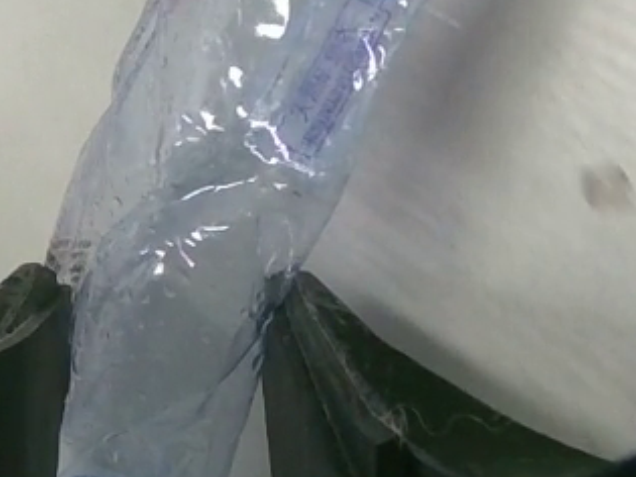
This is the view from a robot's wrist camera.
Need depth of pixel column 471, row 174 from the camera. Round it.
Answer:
15 cm
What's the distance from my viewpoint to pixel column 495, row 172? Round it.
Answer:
15 cm
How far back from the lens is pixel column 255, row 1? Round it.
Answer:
12 cm
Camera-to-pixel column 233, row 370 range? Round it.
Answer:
13 cm
